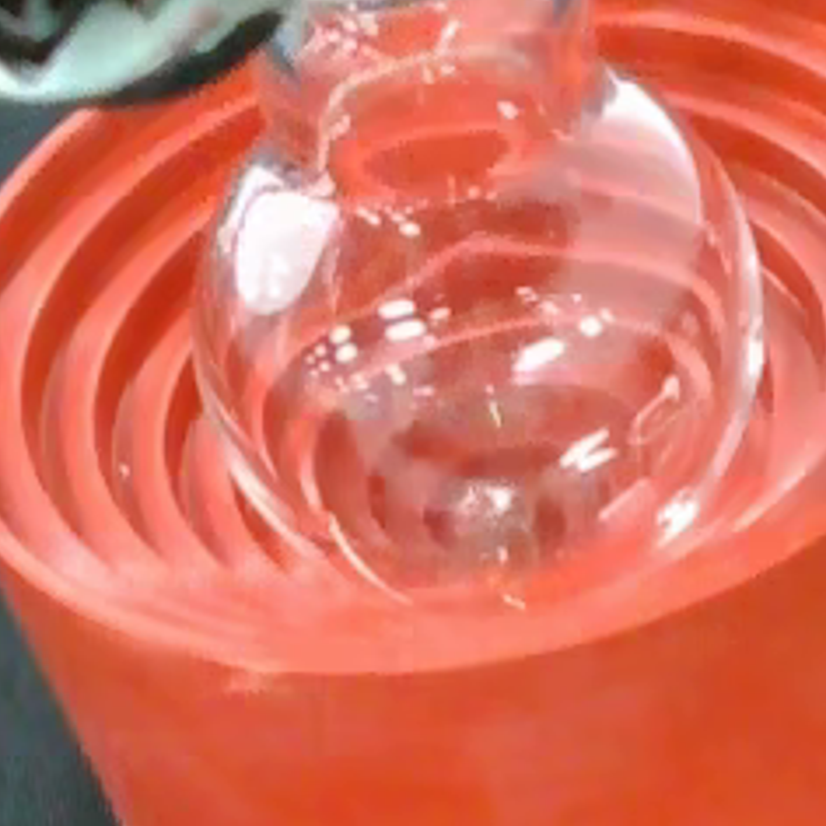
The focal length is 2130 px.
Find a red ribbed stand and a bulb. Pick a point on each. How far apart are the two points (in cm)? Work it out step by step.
Red ribbed stand: at (589, 806), depth ~ 16.2 cm
Bulb: at (477, 295), depth ~ 17.1 cm
Gap across the image ~ 4.1 cm
Depth gap = 17.1 - 16.2 = 0.9 cm
Total distance = sqrt(gap across the image**2 + depth gap**2) = sqrt(4.1**2 + 0.9**2) = 4.2 cm
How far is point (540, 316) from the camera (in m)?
0.17
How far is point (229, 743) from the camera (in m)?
0.16
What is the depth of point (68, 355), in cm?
19.4
